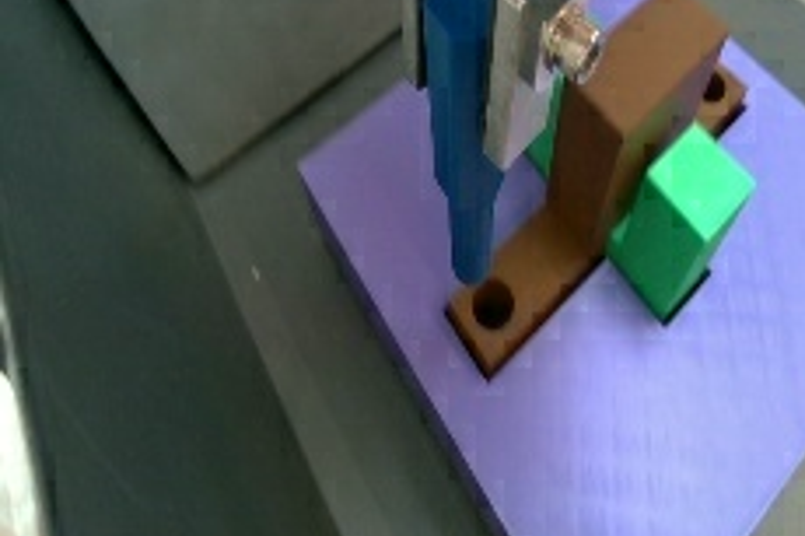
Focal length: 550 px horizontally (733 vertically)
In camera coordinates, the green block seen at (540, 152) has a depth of 11 inches.
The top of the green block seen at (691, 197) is 4 inches above the table.
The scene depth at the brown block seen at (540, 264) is 10 inches.
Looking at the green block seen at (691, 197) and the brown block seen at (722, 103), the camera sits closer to the green block.
